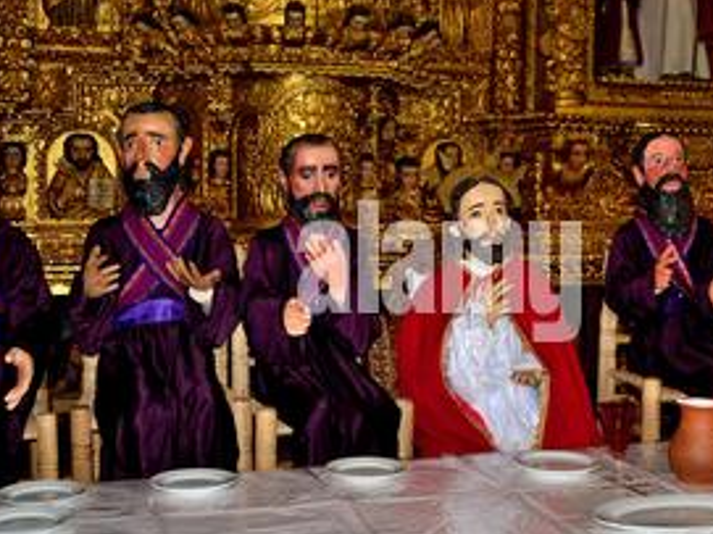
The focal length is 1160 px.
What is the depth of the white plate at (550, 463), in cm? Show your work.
Endpoints: (516, 464), (595, 465)
Real size ≈ 18.4 cm
Size in the image = √((595 − 516)² + (465 − 464)²) = 79 px
Distance from the camera = focal length × real size ÷ size in the image = 1160 × 18.4 ÷ 79 = 270.2 cm
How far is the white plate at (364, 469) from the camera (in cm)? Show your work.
Endpoints: (325, 472), (404, 468)
Real size ≈ 18.4 cm
Size in the image = √((404 − 325)² + (472 − 468)²) = 79 px
Distance from the camera = focal length × real size ÷ size in the image = 1160 × 18.4 ÷ 79 = 270.2 cm
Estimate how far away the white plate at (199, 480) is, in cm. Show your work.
Endpoints: (149, 481), (236, 481)
Real size ≈ 19.3 cm
Size in the image = 236 − 149 = 87 px
Distance from the camera = focal length × real size ÷ size in the image = 1160 × 19.3 ÷ 87 = 257.3 cm
